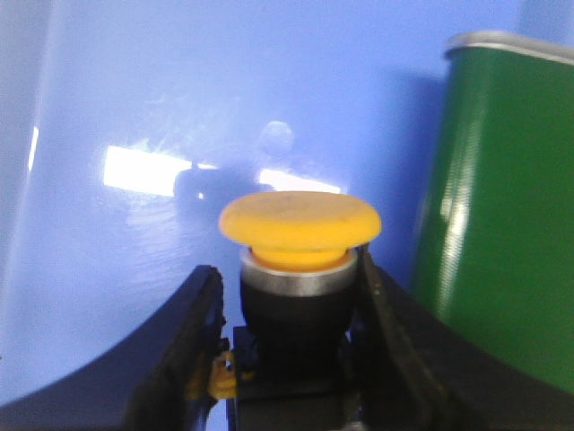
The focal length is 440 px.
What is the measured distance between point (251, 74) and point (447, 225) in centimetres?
11.1

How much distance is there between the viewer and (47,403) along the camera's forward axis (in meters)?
0.064

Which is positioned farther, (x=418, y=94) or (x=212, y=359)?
(x=418, y=94)

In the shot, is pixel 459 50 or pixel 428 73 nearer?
pixel 459 50

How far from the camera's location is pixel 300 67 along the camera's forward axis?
8.24 inches

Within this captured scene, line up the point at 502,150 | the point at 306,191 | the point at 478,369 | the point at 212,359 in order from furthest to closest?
the point at 502,150 → the point at 306,191 → the point at 212,359 → the point at 478,369

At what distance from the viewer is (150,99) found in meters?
0.201

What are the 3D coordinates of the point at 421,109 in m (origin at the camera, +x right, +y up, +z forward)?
(0.066, 0.042, 0.217)

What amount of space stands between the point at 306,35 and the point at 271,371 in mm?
157

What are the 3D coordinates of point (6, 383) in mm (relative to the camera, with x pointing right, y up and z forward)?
(-125, -84, 197)

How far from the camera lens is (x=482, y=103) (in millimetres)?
156

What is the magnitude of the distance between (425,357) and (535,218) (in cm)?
10.8

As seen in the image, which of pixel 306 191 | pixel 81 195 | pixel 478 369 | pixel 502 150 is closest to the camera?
pixel 478 369

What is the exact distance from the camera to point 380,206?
21.7 cm

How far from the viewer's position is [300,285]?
0.330 ft

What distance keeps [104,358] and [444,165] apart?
131mm

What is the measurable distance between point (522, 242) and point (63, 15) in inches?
8.19

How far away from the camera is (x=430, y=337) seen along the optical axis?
0.083 metres

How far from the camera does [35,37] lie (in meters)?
0.186

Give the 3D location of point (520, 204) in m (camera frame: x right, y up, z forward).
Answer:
(0.083, -0.003, 0.158)

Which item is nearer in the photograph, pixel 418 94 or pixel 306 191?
pixel 306 191

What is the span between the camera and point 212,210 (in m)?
0.206

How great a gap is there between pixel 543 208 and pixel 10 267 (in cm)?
21.7
